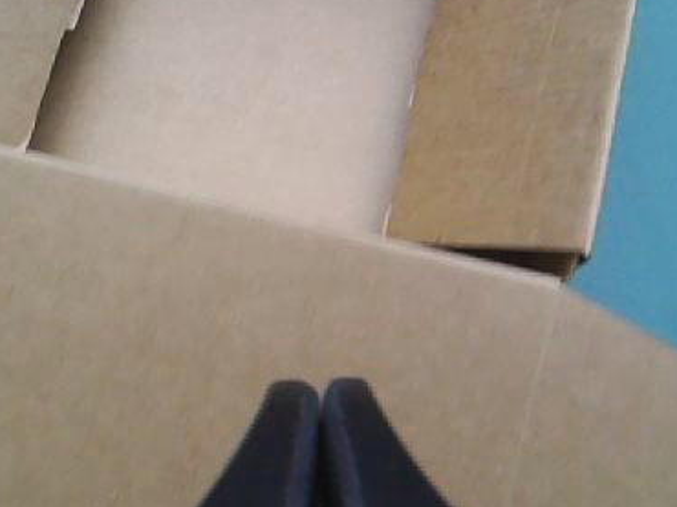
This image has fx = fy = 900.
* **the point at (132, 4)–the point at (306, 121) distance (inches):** 3.9
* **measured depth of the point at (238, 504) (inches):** 3.5
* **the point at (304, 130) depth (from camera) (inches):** 15.5
